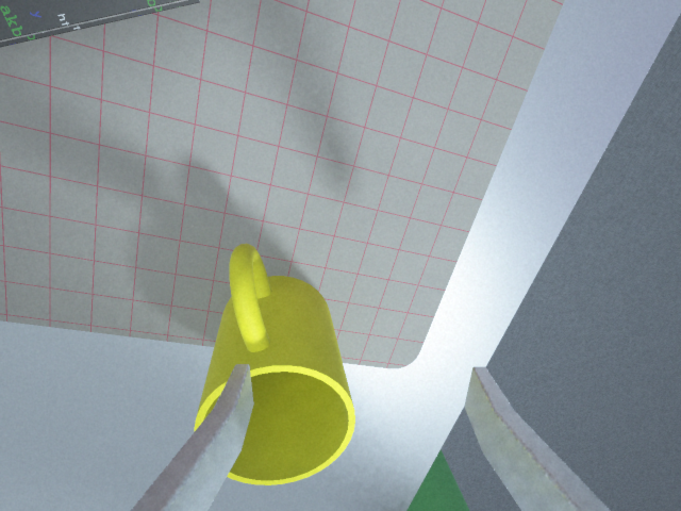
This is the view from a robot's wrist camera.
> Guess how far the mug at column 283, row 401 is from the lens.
21.1 cm
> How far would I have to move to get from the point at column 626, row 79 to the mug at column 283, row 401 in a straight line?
26.6 cm
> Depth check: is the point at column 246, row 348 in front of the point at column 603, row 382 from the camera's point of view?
Yes
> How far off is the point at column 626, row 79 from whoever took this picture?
20.6 cm
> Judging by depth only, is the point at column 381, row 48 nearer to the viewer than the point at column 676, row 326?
Yes
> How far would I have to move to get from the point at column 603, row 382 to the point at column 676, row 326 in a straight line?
28.9 cm
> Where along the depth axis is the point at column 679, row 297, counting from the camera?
115.3 cm
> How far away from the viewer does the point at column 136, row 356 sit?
22.3 cm
